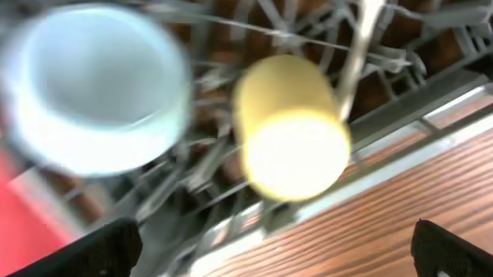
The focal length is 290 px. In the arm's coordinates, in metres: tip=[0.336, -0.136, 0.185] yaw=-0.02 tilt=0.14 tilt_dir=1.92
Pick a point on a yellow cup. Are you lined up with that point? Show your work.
Yellow cup: pixel (293, 136)
Going straight down, the gripper lands at: (280, 154)
Error right in the image ~ 0.007 m
Error up in the image ~ 0.010 m
Image right, in the arm's axes = (cos(yaw), sin(yaw)) = (cos(-0.02), sin(-0.02)) = (1.000, -0.020)
Image up, in the arm's axes = (-sin(yaw), cos(yaw)) = (0.020, 1.000)
Move = error right * image right + error up * image up = 0.007 * (1.000, -0.020) + 0.010 * (0.020, 1.000) = (0.007, 0.010) m
Target = tip + move = (0.336, -0.136) + (0.007, 0.010) = (0.343, -0.126) m
Distance to move = sqrt(0.007**2 + 0.010**2) = 0.012 m
Lined up (within 0.02 m)? 0.012 < 0.02, so yes
